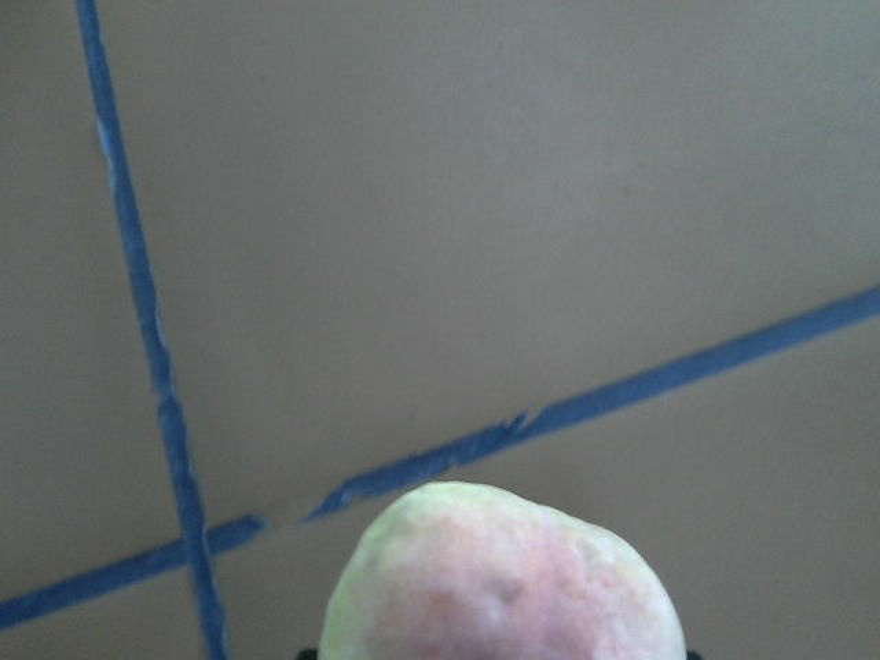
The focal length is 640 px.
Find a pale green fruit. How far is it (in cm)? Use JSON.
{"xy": [469, 571], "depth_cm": 17.3}
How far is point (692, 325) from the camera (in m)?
0.24
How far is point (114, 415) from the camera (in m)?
0.26
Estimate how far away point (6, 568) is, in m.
0.25
